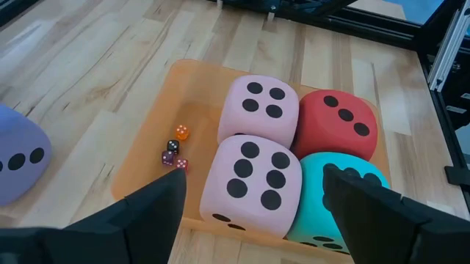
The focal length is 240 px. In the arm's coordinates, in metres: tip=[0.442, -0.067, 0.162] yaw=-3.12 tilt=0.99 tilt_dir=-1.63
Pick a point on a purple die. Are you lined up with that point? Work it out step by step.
Purple die: pixel (17, 161)
Spot straight below the gripper: (228, 249)
Gap right in the image ≈ -0.209 m
Gap up in the image ≈ 0.065 m
Image right, in the arm's axes = (cos(yaw), sin(yaw)) = (cos(-3.12), sin(-3.12)) = (-1.000, -0.022)
Image up, in the arm's axes = (-sin(yaw), cos(yaw)) = (0.022, -1.000)
Move = gap right · image right + gap up · image up = -0.209 · (-1.000, -0.022) + 0.065 · (0.022, -1.000) = (0.210, -0.060) m
Target = tip + move = (0.442, -0.067) + (0.210, -0.060) = (0.652, -0.127) m
Distance to move = √(0.210² + (-0.060)²) = 0.218 m
Lined up (within 0.02 m)? 0.218 ≥ 0.02, so no
